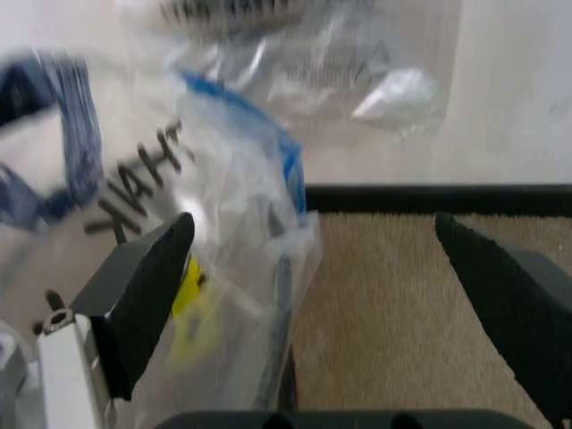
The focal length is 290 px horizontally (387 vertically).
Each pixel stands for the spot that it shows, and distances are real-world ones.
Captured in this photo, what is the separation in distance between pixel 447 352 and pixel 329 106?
0.298 meters

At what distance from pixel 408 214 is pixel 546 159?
0.627 feet

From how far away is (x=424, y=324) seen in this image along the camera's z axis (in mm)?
417

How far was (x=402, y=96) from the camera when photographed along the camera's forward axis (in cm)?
30.9

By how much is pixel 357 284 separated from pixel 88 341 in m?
0.435

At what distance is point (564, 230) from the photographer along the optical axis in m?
0.441

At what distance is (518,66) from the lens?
13.21 inches

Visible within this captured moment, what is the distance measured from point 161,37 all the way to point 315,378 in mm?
374

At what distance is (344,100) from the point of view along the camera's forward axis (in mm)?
332

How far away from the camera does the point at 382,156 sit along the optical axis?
442mm

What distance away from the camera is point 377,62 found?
305 mm

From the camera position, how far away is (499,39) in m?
0.322

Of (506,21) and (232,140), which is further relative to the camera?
(506,21)

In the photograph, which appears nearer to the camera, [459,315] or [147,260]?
[147,260]

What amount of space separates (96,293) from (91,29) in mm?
432

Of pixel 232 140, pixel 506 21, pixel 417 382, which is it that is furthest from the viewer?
pixel 417 382

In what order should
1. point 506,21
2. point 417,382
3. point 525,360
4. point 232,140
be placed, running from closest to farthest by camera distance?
1. point 525,360
2. point 232,140
3. point 506,21
4. point 417,382

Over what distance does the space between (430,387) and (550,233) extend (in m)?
0.273

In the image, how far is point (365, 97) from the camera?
32.5 centimetres

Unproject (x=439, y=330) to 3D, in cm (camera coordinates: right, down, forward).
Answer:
(22.3, 12.2, 41.1)

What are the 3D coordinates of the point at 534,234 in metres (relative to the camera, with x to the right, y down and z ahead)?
(0.391, 0.021, 0.446)

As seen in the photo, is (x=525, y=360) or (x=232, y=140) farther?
(x=232, y=140)

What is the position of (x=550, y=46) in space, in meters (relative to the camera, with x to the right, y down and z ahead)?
(0.297, -0.141, 0.319)
